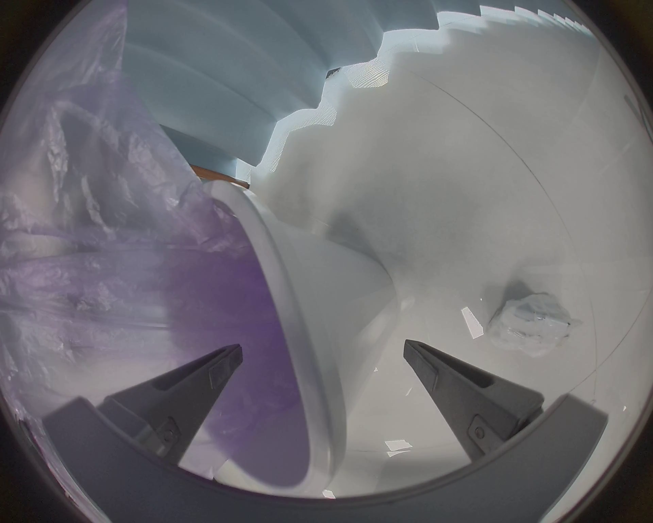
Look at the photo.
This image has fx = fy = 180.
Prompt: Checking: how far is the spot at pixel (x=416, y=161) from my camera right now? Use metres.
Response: approx. 0.240 m

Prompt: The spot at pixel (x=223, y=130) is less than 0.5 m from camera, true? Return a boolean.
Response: true

